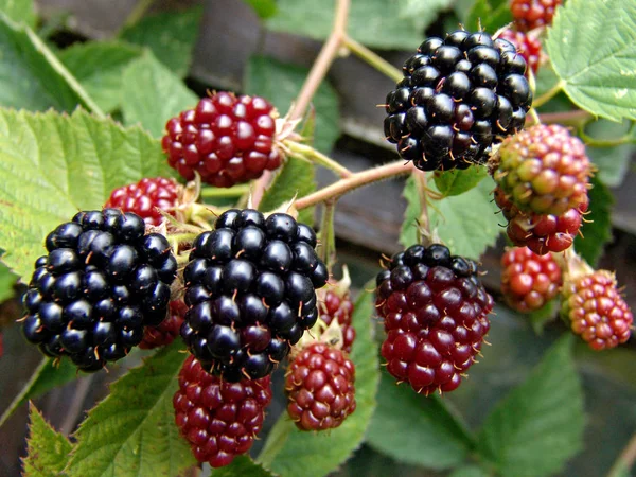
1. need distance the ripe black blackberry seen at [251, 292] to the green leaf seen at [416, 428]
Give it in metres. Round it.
0.10 m
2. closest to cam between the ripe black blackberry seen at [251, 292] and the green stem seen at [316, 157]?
The ripe black blackberry
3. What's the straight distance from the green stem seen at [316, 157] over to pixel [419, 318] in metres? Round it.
0.03 m
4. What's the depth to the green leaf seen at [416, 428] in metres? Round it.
0.18 m
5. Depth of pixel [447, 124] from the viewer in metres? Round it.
0.10 m
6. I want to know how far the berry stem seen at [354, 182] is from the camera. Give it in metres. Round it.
0.12 m
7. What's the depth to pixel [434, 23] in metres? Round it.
0.18 m
